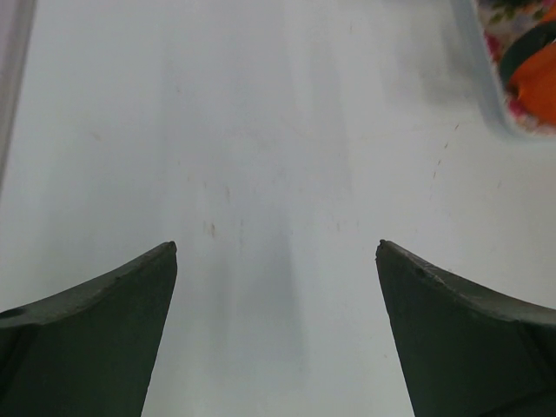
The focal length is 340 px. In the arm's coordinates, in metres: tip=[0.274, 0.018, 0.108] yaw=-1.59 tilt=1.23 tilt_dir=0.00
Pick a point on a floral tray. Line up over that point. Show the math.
Floral tray: pixel (502, 23)
Spot straight below the gripper: (287, 281)
Offset right in the image ≈ 0.188 m
Offset up in the image ≈ 0.213 m
Image right, in the arm's axes = (cos(yaw), sin(yaw)) = (cos(-1.59), sin(-1.59)) = (-0.019, -1.000)
Image up, in the arm's axes = (-sin(yaw), cos(yaw)) = (1.000, -0.019)
Move = offset right × image right + offset up × image up = 0.188 × (-0.019, -1.000) + 0.213 × (1.000, -0.019) = (0.209, -0.192) m
Goal = tip + move = (0.274, 0.018) + (0.209, -0.192) = (0.483, -0.174) m
Length of the move = √(0.209² + (-0.192)²) = 0.284 m
Already lined up (within 0.02 m)? 0.284 ≥ 0.02, so no
